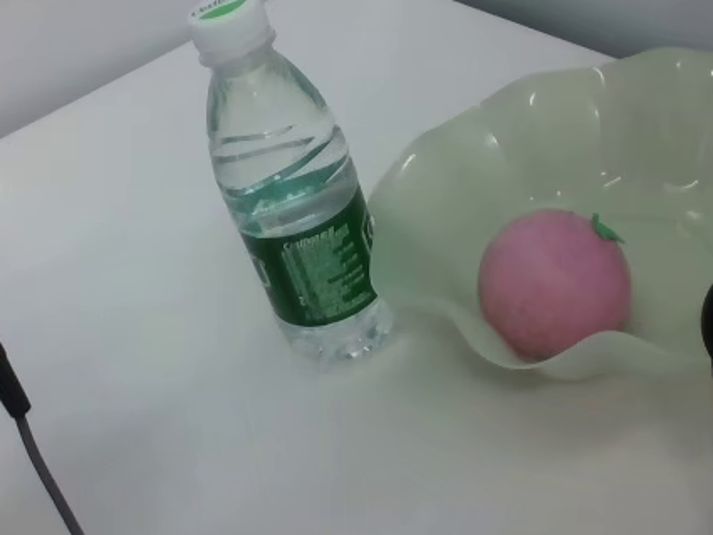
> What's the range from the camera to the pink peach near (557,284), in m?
0.411
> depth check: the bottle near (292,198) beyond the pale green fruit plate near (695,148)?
nope
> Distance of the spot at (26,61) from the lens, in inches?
31.8
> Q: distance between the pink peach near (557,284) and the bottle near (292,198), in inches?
4.5
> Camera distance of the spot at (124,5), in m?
0.824
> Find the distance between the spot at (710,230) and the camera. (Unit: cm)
48.4
